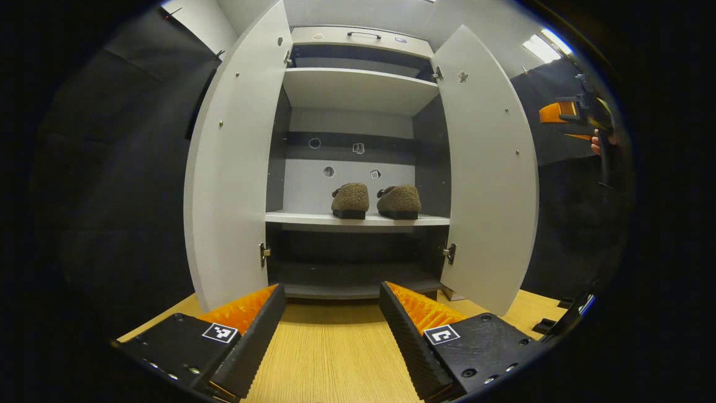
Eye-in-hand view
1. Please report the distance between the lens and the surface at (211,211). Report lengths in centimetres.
19.2 cm
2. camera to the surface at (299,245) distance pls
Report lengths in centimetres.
68.4 cm
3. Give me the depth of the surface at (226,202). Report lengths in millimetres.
233 mm
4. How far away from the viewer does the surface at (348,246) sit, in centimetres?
70.8 cm
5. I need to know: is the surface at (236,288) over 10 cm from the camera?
Yes
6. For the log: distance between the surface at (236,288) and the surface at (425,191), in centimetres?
61.0 cm
